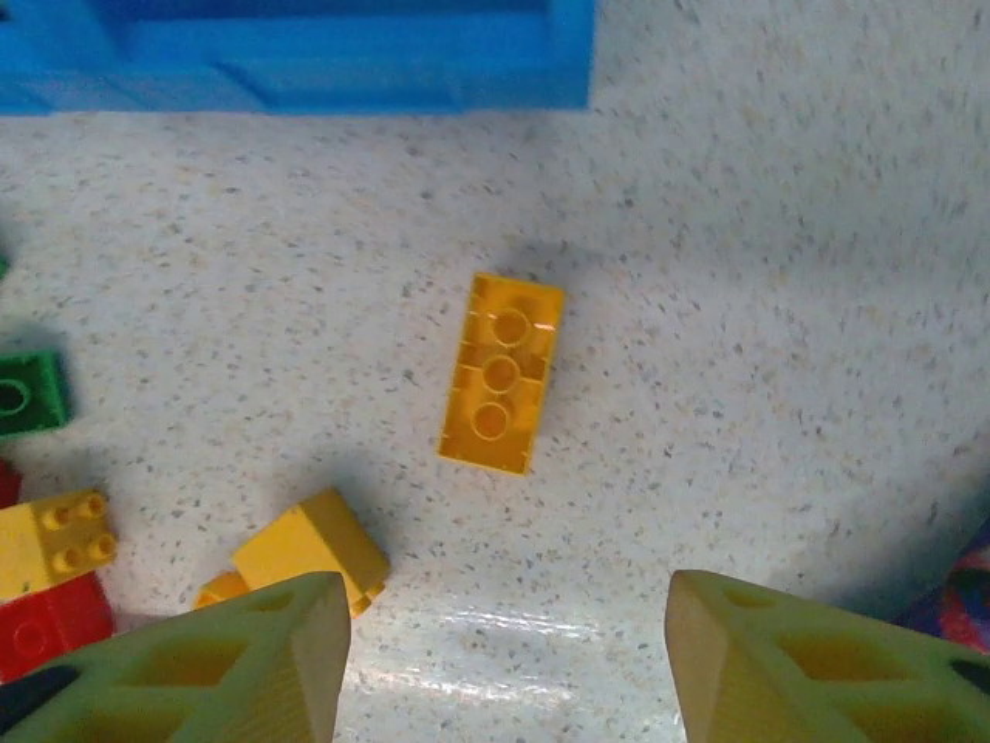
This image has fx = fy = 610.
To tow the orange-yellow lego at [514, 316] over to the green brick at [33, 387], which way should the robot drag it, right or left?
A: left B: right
A: left
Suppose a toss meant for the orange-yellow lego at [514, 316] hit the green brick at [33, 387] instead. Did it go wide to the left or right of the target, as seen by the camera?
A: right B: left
B: left
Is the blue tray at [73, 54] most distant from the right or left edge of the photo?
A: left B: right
B: right
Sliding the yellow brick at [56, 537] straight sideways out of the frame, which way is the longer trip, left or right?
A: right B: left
A: right
